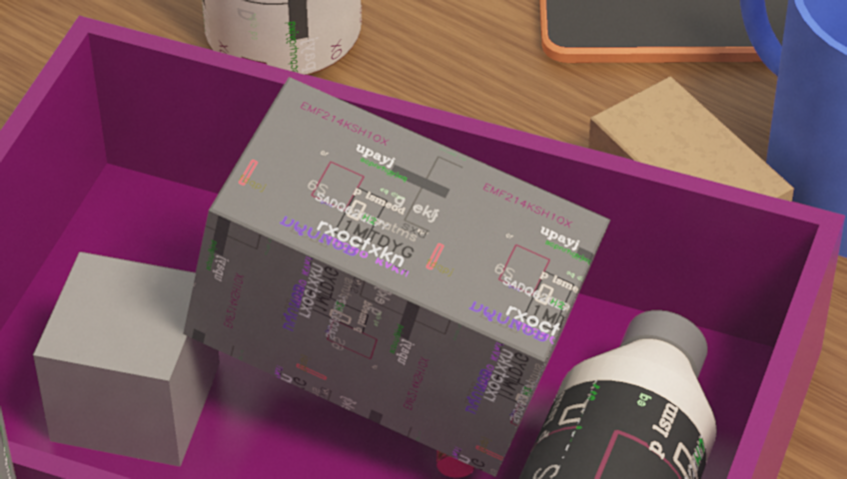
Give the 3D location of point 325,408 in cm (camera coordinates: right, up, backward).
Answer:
(-3.6, -6.2, -92.1)

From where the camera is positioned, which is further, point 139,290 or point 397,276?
point 139,290

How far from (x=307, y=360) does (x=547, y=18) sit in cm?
25.1

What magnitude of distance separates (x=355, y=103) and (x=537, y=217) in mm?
112

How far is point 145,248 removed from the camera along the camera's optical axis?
97.4 cm

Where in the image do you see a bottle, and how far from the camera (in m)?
(631, 409), 0.842 m

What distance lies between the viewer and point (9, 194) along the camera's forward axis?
3.022 feet

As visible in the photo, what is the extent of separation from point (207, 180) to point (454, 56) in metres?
0.127

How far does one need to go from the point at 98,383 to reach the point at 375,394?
0.099 metres

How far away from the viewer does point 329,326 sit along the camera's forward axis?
0.842 metres

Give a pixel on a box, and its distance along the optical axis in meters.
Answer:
[390, 274], 0.818 meters

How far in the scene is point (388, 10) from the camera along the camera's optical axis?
1068 mm

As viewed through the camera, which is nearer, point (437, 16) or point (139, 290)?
point (139, 290)

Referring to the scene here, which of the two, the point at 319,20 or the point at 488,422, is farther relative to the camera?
the point at 319,20

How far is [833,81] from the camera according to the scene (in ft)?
2.999

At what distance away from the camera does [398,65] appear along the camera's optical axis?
1.046m

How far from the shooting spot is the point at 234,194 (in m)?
0.825

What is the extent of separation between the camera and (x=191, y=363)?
2.931 feet

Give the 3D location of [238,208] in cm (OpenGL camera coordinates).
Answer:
(-6.1, 1.0, -82.2)
